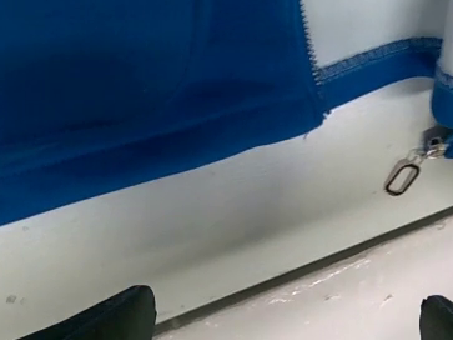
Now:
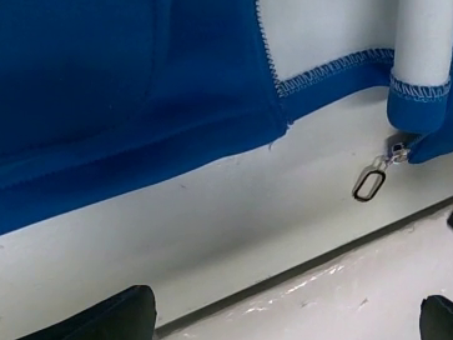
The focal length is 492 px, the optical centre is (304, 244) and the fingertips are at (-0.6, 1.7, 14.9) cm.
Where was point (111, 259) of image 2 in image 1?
[136, 244]
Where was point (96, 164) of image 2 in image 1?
[126, 149]
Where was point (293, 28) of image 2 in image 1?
[337, 13]
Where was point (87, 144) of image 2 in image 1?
[118, 128]
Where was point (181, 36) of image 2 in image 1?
[219, 19]
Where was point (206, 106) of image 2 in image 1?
[242, 92]
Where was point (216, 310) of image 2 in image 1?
[238, 300]
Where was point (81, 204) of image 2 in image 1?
[108, 189]
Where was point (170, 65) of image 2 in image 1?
[206, 49]
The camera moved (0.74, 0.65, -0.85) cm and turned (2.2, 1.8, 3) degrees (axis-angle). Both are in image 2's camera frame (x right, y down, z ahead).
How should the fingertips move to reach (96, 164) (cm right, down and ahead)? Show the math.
In image 1: (126, 149)
Lens distortion: small
Without the rotation = (126, 149) rotated by (-2.2, -1.8, -3) degrees = (105, 177)
Disparity in y = 177 - 164 = 13 px
Pixels from centre = 177 - 244 = -67 px
Depth = (focal length × move down - pixels from centre × move ahead) / disparity = (492 × 0.65 - (-67) × (-0.85)) / 13 = (319.8 - 56.95) / 13 = 262.85 / 13 = 20.2 cm
Right of the camera = (x - centre x) × depth / focal length = (96 - 304) × 20.2 / 492 = -8.5 cm
Down from the camera = (y - centre y) × depth / focal length = (164 - 244) × 20.2 / 492 = -3.3 cm
From the fingertips = (right, down, depth) - fingertips = (-8.5, -3.3, 20.2) - (-0.6, 1.7, 14.9) = (-7.9, -5.0, 5.3) cm
Would closing now pinch that exact spot? no
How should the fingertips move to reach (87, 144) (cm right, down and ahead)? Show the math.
In image 1: (118, 128)
Lens distortion: small
Without the rotation = (118, 128) rotated by (-2.2, -1.8, -3) degrees = (96, 157)
Disparity in y = 157 - 144 = 13 px
Pixels from centre = 157 - 244 = -87 px
Depth = (focal length × move down - pixels from centre × move ahead) / disparity = (492 × 0.65 - (-87) × (-0.85)) / 13 = (319.8 - 73.95) / 13 = 245.85 / 13 = 18.9 cm
Right of the camera = (x - centre x) × depth / focal length = (87 - 304) × 18.9 / 492 = -8.3 cm
Down from the camera = (y - centre y) × depth / focal length = (144 - 244) × 18.9 / 492 = -3.8 cm
From the fingertips = (right, down, depth) - fingertips = (-8.3, -3.8, 18.9) - (-0.6, 1.7, 14.9) = (-7.7, -5.5, 4.0) cm
Would closing now pinch that exact spot? no
